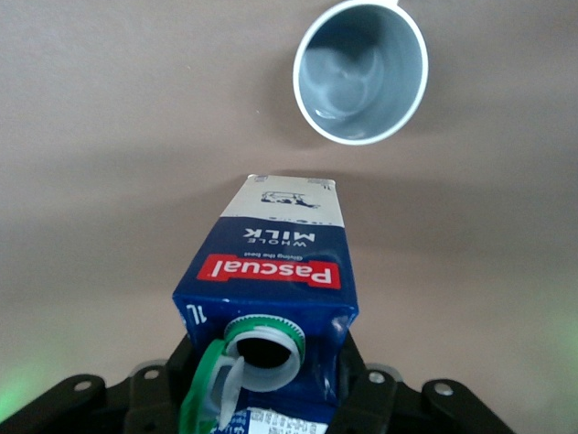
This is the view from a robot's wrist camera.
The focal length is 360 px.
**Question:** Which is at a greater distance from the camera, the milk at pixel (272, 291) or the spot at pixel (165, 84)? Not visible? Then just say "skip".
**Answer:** spot at pixel (165, 84)

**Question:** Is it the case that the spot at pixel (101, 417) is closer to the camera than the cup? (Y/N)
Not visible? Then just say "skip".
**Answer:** Y.

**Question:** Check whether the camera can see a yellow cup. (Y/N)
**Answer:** N.

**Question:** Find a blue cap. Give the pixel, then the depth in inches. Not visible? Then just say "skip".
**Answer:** skip

